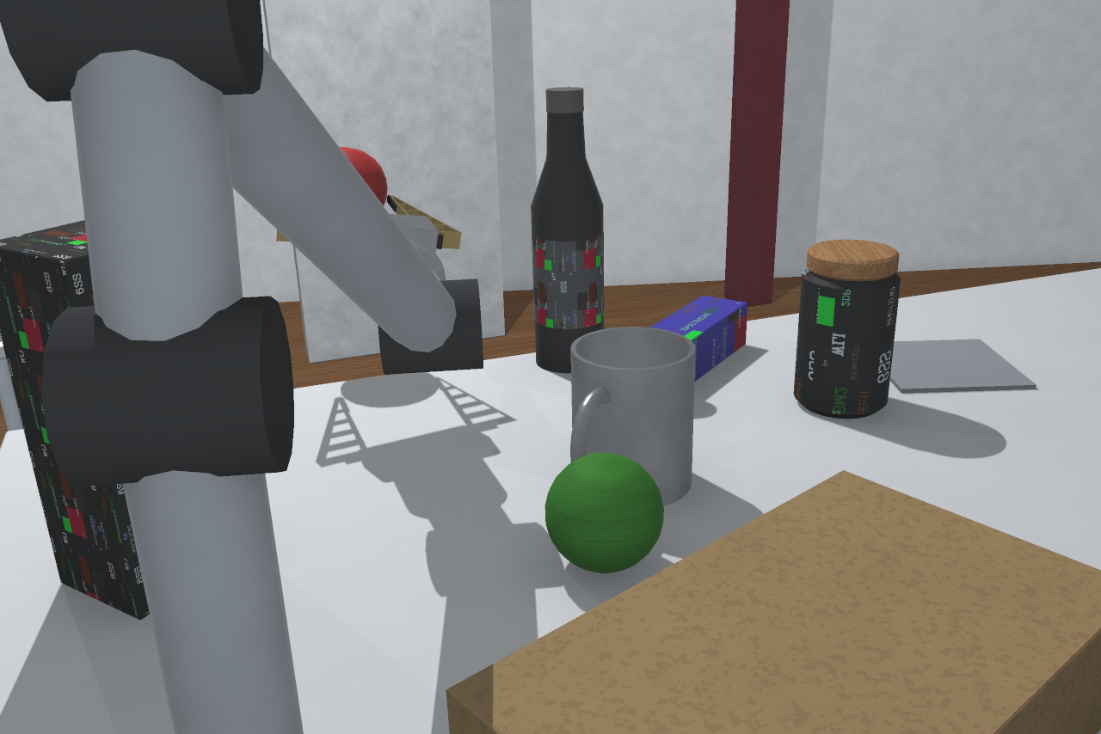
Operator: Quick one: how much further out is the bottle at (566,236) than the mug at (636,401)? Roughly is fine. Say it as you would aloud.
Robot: Twenty centimetres
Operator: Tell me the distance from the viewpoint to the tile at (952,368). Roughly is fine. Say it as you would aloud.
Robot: Eighty-two centimetres
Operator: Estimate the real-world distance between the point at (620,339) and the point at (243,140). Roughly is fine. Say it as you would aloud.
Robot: Thirty-seven centimetres
